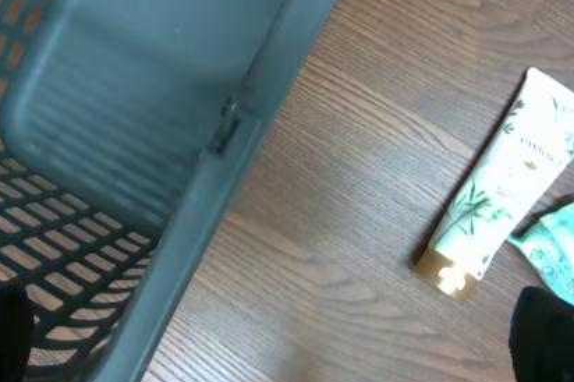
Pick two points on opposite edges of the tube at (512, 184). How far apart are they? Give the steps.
Actual span ≈ 21.2 cm
Endpoints: (446, 293), (569, 91)
Span in pixels = √((569 − 446)² + (293 − 91)²) = 237 px
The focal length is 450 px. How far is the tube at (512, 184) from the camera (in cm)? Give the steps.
Distance from the camera = focal length × actual span ÷ span in pixels = 450 × 21.2 ÷ 237 = 40.3 cm
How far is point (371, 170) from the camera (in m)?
0.426
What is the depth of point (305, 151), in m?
0.434
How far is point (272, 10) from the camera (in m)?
0.439
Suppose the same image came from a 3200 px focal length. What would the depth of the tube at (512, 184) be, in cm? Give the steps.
Distance from the camera = focal length × actual span ÷ span in pixels = 3200 × 21.2 ÷ 237 = 286.2 cm
